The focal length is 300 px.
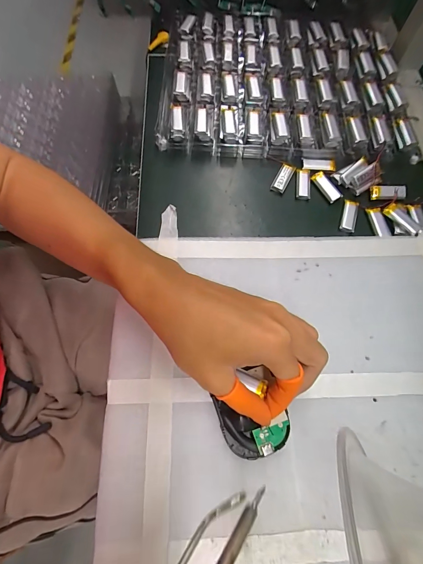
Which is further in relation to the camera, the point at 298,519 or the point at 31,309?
the point at 31,309

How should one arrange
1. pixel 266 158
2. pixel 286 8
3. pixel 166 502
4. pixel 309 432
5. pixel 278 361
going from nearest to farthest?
1. pixel 278 361
2. pixel 166 502
3. pixel 309 432
4. pixel 266 158
5. pixel 286 8

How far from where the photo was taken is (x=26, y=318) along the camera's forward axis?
381mm

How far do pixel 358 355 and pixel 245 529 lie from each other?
17.0 centimetres

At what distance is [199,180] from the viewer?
0.35 metres

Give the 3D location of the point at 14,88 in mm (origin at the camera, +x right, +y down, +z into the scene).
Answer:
(-402, -395, 606)

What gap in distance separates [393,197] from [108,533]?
1.364 ft

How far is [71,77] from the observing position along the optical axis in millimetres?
595

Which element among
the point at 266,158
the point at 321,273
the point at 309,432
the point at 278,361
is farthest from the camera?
the point at 266,158

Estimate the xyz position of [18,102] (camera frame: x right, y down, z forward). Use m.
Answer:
(-0.380, -0.354, 0.587)

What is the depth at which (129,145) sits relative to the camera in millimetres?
625

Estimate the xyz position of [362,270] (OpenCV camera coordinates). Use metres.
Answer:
(0.152, -0.012, 0.300)

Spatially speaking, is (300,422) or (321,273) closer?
(300,422)

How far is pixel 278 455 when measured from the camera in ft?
0.79

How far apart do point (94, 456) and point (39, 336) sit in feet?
0.53

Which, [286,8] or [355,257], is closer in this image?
[355,257]

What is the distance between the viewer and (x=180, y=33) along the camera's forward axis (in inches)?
16.14

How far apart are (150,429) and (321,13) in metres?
0.61

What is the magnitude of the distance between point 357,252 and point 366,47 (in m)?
0.33

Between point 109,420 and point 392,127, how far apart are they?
0.45 m

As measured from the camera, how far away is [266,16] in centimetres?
45.2

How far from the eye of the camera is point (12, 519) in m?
0.32

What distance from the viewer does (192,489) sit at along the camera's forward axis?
0.23 meters
